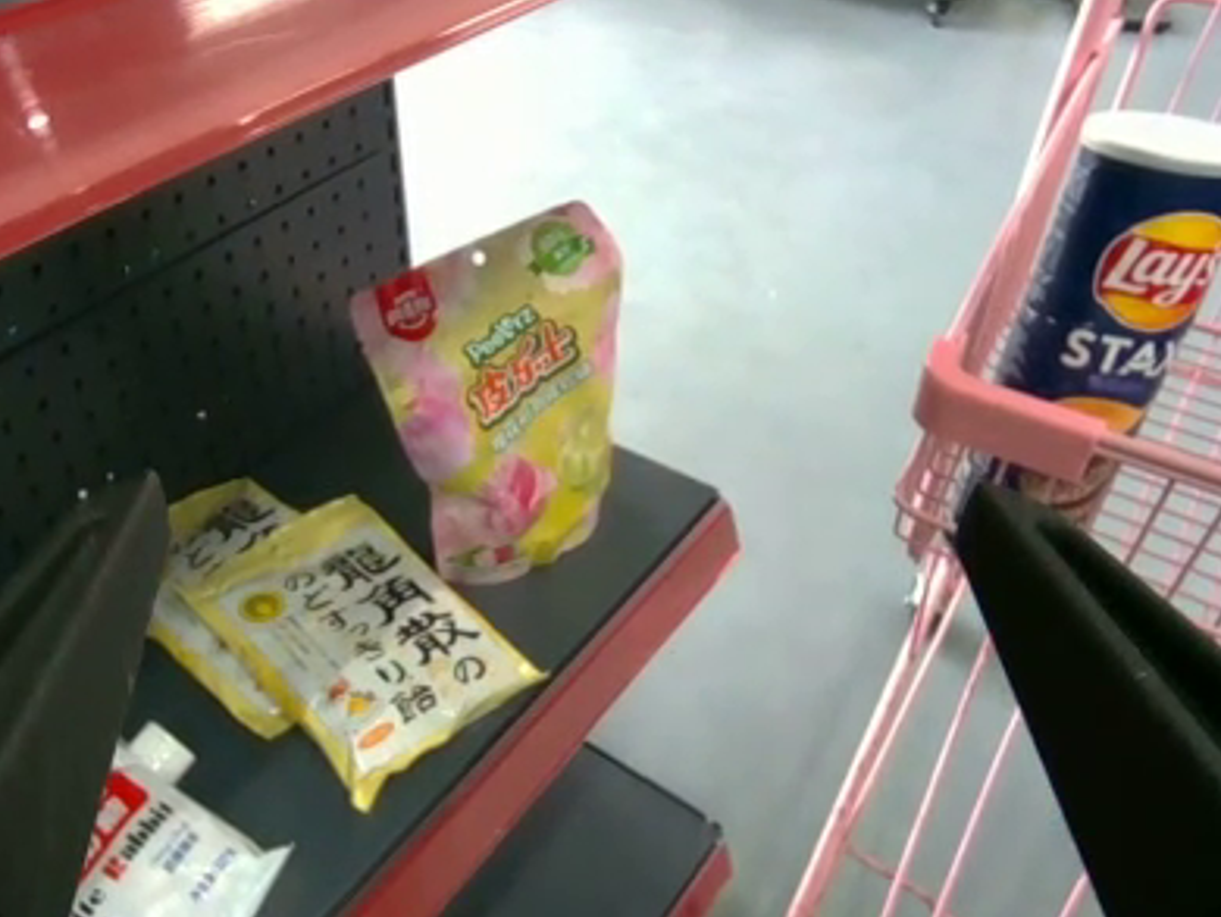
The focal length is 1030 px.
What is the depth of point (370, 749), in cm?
55.1
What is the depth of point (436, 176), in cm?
228.1
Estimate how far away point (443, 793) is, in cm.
55.8
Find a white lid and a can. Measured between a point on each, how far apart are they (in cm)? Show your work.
White lid: at (1178, 145), depth ≈ 39.7 cm
Can: at (1153, 201), depth ≈ 40.1 cm
Gap in the image plane ≈ 2.2 cm
Depth gap = 40.1 − 39.7 = 0.4 cm
Straight-line distance = √(gap in the image plane² + depth gap²) = √(2.2² + 0.4²) = 2.2 cm
